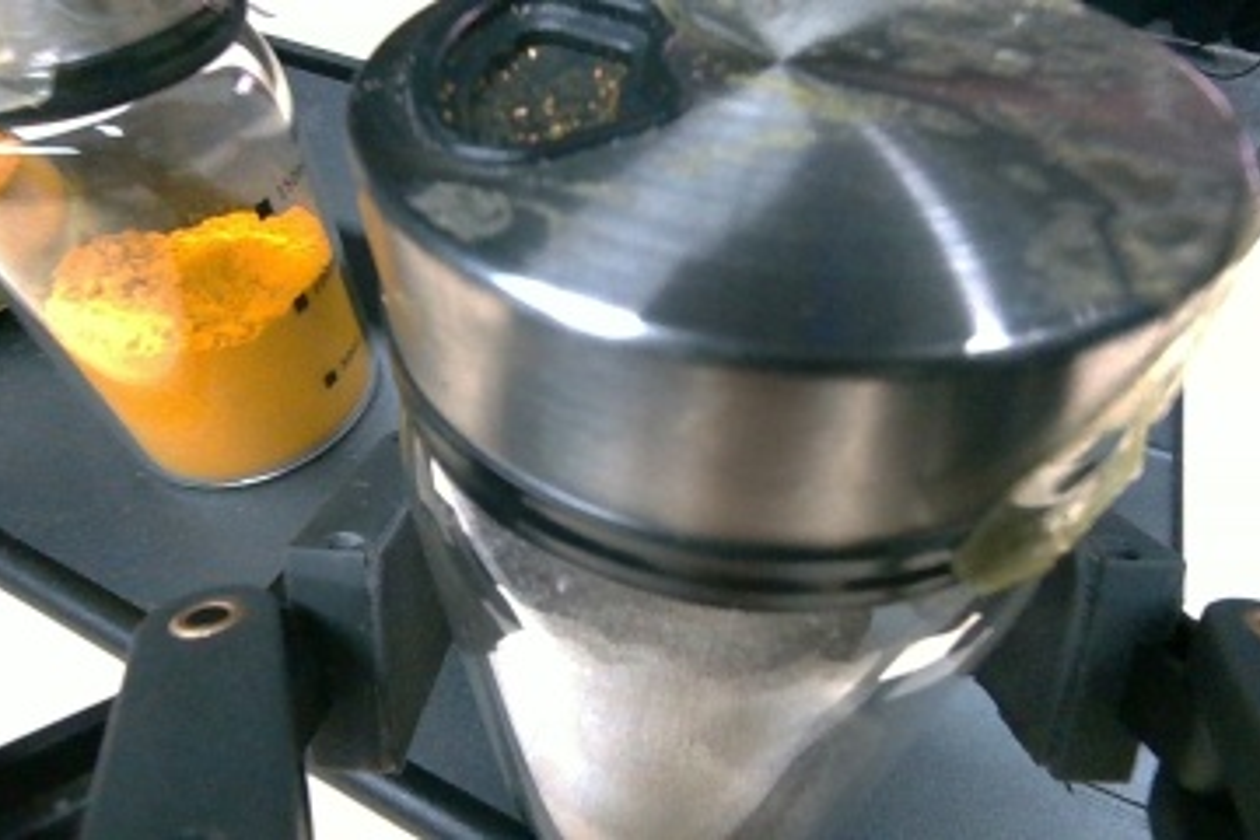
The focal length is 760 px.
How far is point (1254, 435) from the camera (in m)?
0.211
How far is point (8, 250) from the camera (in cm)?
13.9
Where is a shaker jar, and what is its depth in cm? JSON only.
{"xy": [145, 236], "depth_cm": 14.1}
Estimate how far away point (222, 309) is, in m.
0.158
